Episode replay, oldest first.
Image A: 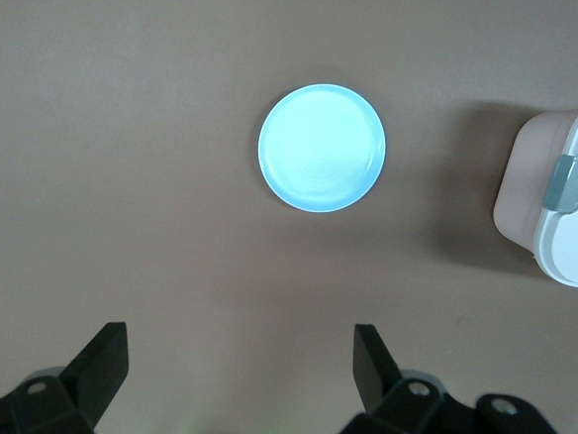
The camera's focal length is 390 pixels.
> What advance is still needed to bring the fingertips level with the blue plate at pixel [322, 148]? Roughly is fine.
~0.42 metres
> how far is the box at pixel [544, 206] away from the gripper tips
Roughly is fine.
~0.45 metres
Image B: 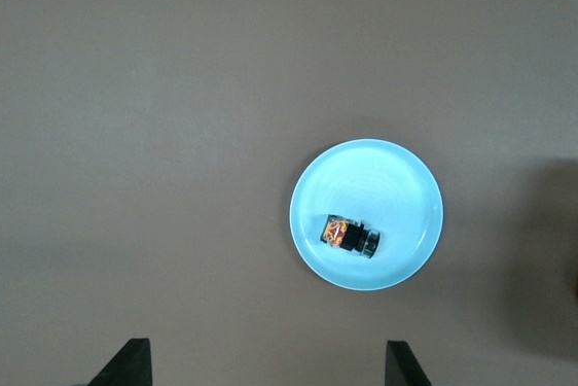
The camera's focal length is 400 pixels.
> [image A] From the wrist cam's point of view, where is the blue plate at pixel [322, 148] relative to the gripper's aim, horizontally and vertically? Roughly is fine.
Right 0.10 metres / up 0.10 metres
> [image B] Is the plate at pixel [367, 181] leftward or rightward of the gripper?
Right
